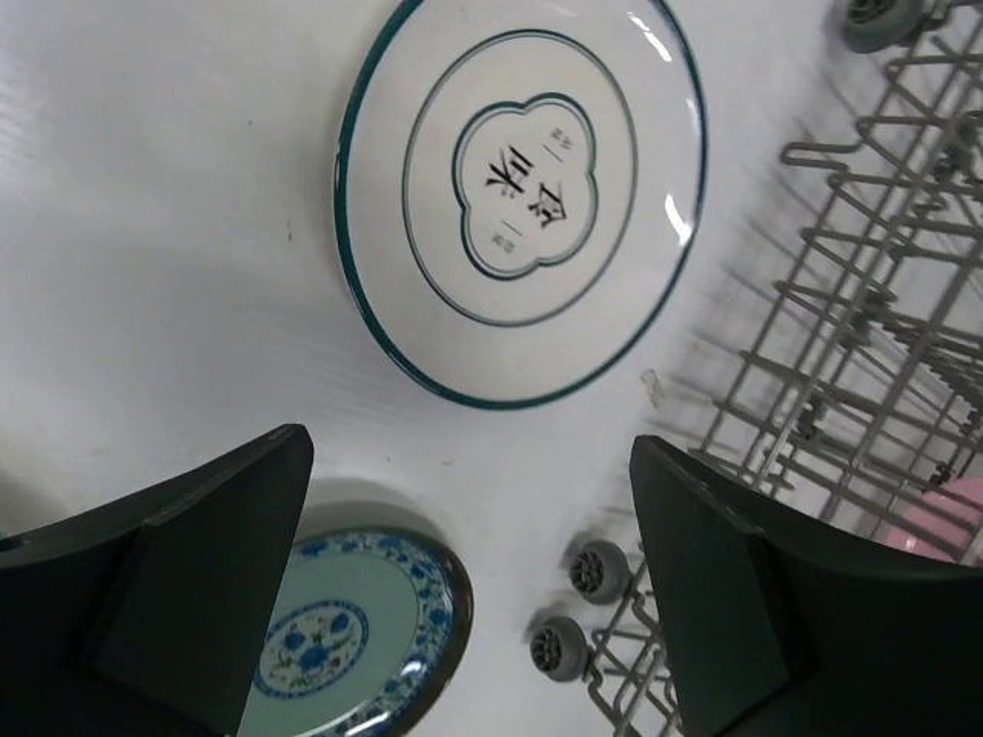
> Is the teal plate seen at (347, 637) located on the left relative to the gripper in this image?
yes
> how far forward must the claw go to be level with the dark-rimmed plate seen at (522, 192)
13.3 centimeters
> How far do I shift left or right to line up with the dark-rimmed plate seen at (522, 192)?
right: 1.8 centimeters
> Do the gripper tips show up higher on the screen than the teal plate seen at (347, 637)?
yes
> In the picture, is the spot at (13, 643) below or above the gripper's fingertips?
below
